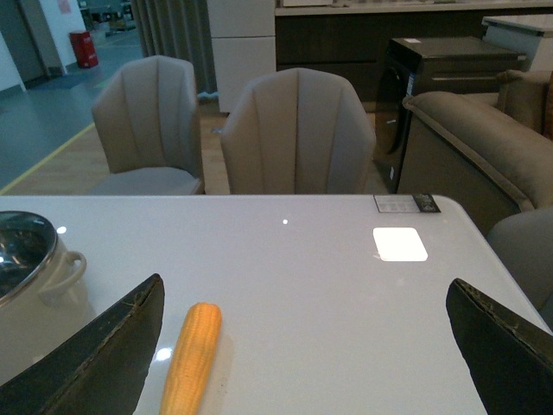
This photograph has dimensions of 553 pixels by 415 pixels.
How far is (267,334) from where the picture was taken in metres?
0.498

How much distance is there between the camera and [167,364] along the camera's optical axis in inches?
17.80

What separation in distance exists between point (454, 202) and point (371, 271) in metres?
0.334

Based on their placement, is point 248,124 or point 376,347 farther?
point 248,124

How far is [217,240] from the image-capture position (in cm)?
69.7

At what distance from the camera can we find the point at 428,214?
766 mm

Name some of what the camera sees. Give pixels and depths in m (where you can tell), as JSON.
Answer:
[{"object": "corn", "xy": [192, 354], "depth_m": 0.409}, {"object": "sofa", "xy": [484, 147]}]

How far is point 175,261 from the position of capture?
2.109 ft

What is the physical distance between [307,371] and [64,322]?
322 millimetres

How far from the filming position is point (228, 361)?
457 mm

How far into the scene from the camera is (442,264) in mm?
634

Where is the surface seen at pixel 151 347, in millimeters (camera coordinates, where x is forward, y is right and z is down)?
(91, -33, 36)

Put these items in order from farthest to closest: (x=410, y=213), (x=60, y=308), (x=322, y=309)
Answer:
(x=410, y=213)
(x=322, y=309)
(x=60, y=308)

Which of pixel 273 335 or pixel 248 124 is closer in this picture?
pixel 273 335

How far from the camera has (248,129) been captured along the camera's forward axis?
3.310 ft

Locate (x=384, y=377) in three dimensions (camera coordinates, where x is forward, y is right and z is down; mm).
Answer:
(445, 141, 216)

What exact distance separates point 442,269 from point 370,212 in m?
0.210

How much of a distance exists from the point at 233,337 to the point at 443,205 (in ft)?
1.901
